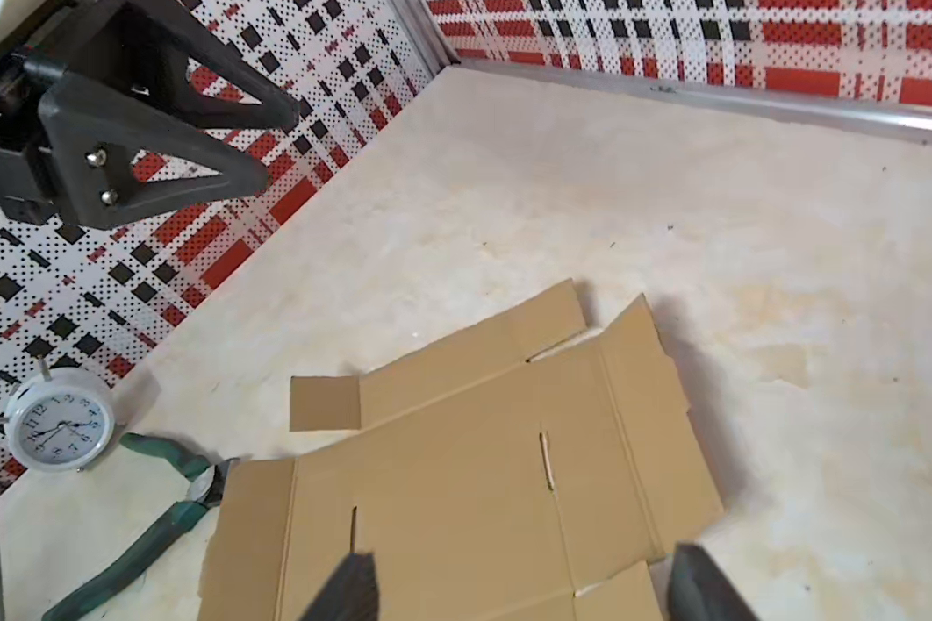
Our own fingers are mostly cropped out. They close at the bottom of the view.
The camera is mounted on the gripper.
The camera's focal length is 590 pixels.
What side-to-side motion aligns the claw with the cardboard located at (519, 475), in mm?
Right 6 millimeters
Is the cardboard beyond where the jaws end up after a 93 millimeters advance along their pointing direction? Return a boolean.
True
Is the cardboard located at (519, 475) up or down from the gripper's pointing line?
Down
